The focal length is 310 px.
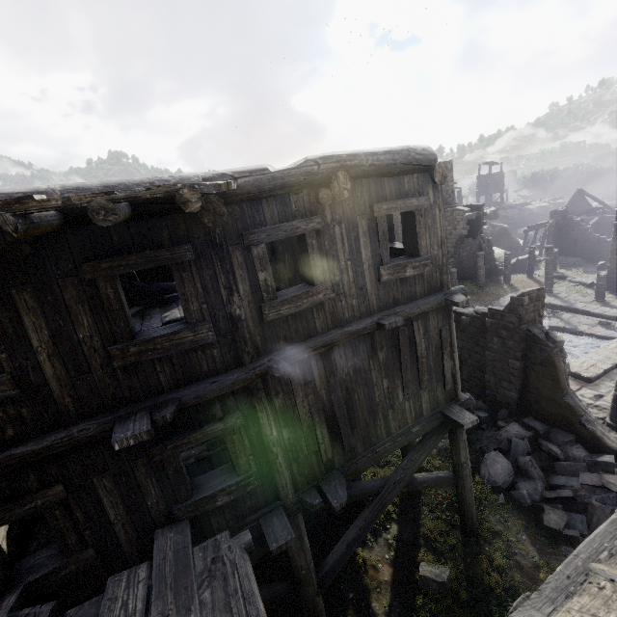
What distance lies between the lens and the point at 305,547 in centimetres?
604

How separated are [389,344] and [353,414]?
1.56 m

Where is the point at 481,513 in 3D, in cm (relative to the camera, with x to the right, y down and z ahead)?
(509, 603, 908)

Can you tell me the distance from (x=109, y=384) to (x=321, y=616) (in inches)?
261

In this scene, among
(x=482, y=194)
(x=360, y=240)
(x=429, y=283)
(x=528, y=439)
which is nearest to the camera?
(x=360, y=240)

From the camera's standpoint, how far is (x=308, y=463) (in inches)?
229

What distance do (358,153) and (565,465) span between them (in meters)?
11.5

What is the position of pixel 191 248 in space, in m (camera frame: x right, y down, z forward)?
(-1.65, -0.85, 4.34)

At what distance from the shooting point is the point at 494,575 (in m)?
7.55

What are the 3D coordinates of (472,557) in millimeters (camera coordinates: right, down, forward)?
(4304, 6526, 8078)

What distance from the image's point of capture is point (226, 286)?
465cm

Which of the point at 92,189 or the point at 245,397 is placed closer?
the point at 92,189

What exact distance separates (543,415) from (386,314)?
9808 millimetres

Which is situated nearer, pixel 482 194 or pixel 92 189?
pixel 92 189

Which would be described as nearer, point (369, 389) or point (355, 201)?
point (355, 201)

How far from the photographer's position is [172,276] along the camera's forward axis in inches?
574

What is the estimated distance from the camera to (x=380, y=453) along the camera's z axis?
21.4 ft

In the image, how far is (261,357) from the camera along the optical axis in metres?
5.10

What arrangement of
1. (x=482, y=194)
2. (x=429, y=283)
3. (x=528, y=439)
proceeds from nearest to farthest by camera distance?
(x=429, y=283), (x=528, y=439), (x=482, y=194)

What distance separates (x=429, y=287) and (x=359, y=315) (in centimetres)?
184

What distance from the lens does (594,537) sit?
3.27 meters

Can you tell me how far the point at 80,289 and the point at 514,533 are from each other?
1166 cm

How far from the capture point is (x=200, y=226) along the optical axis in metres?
4.42
